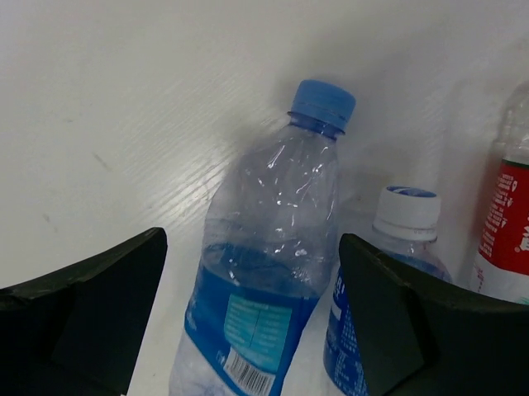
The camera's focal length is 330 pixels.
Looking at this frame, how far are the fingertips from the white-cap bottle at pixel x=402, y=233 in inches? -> 3.0
